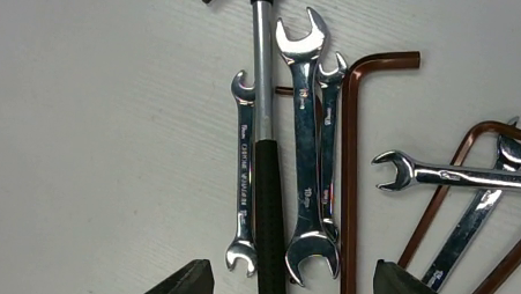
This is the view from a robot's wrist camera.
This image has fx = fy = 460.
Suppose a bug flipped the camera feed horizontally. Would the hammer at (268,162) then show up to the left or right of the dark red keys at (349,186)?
right
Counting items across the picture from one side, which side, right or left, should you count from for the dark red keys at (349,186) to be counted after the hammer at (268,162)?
left
